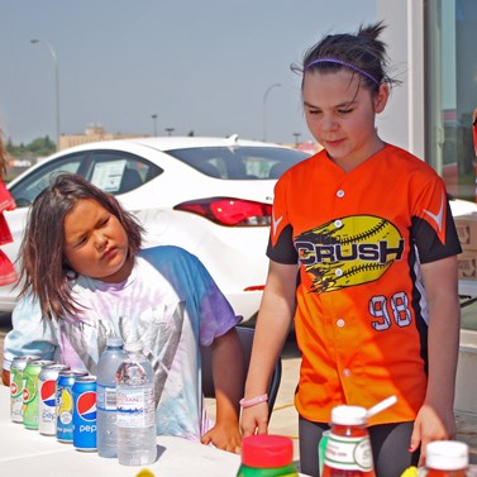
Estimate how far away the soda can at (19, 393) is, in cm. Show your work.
Edges: (20, 356), (22, 423)
Real span ≈ 17.0 cm
Apparent span = √((22 - 20)² + (423 - 356)²) = 67 px
Focal length ≈ 1040 px
Distance = focal length · real span / apparent span = 1040 · 17.0 / 67 = 263.9 cm
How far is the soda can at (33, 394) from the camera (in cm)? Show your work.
Edges: (39, 358), (25, 428)
Real span ≈ 17.7 cm
Apparent span = √((39 - 25)² + (428 - 358)²) = 71 px
Distance = focal length · real span / apparent span = 1040 · 17.7 / 71 = 259.3 cm
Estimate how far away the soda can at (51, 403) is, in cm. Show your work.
Edges: (54, 363), (43, 435)
Real span ≈ 17.6 cm
Apparent span = √((54 - 43)² + (435 - 363)²) = 73 px
Distance = focal length · real span / apparent span = 1040 · 17.6 / 73 = 250.7 cm
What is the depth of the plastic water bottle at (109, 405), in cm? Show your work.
Edges: (113, 337), (102, 457)
Real span ≈ 26.6 cm
Apparent span = √((113 - 102)² + (457 - 337)²) = 121 px
Distance = focal length · real span / apparent span = 1040 · 26.6 / 121 = 228.6 cm
